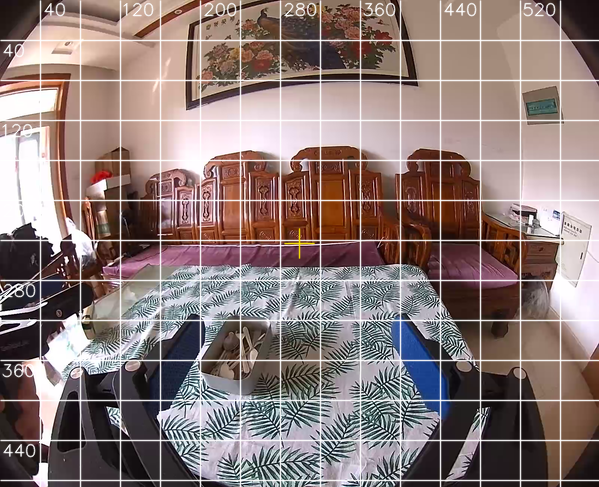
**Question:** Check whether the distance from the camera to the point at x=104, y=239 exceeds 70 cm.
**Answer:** yep

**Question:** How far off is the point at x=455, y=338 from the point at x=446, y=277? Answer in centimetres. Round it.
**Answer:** about 54 cm

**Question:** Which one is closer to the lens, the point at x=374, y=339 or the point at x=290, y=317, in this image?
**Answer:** the point at x=374, y=339

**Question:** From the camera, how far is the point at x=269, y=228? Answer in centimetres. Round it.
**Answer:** about 162 cm

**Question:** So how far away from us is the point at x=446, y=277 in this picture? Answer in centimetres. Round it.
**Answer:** about 93 cm

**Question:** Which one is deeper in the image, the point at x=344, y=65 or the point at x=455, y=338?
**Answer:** the point at x=344, y=65

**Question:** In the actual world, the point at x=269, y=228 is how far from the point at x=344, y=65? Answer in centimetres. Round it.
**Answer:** about 133 cm

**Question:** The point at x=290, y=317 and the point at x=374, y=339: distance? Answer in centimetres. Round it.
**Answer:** about 25 cm

